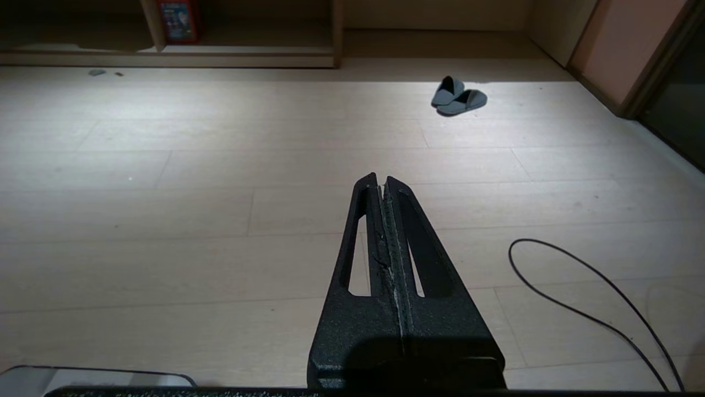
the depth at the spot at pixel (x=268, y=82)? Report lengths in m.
It's 1.59 m away.
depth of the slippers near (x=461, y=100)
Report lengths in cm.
I'd say 153 cm.
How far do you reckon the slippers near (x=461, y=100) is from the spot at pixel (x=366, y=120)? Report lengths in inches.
Approximately 17 in.
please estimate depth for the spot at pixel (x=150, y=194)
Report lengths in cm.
105 cm.
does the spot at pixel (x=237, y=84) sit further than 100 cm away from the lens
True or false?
true
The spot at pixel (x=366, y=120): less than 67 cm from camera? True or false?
false
